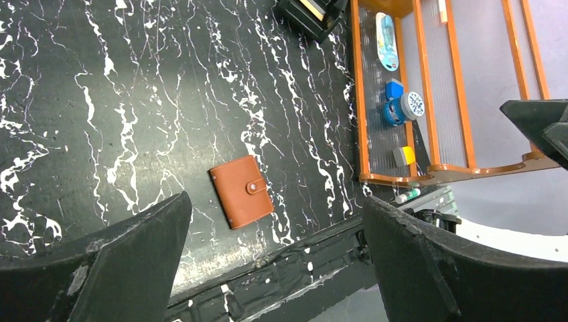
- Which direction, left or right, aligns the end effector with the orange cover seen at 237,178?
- Confirmed: left.
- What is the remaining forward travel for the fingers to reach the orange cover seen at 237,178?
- Looks like 20.2cm.
